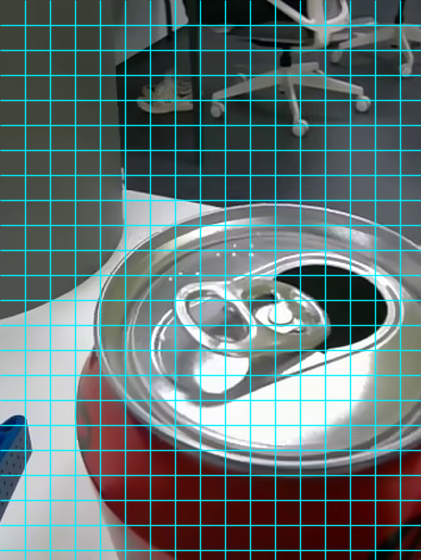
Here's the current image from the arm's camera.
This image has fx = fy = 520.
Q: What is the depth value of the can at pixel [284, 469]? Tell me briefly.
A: The camera is separated from the can at pixel [284, 469] by 5.7 cm.
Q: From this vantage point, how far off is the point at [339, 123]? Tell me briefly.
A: From where the picture was taken, the point at [339, 123] is about 212.1 cm away.
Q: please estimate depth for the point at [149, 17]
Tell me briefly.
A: The point at [149, 17] is at a depth of 285.3 cm.
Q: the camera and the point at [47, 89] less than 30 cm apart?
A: yes
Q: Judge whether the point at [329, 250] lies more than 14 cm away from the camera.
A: no
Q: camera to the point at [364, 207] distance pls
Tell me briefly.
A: From where the picture was taken, the point at [364, 207] is about 159.3 cm away.
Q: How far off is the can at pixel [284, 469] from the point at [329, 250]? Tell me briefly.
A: The point at [329, 250] and the can at pixel [284, 469] sit about 4.2 cm from each other.
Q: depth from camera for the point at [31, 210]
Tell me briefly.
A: The point at [31, 210] appears at a camera distance of 23.6 cm.
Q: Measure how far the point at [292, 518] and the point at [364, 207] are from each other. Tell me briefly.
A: The Euclidean distance from the point at [292, 518] to the point at [364, 207] measures 162.4 cm.
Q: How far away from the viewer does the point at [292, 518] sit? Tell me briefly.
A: The distance between the lens and the point at [292, 518] is 6.0 cm.
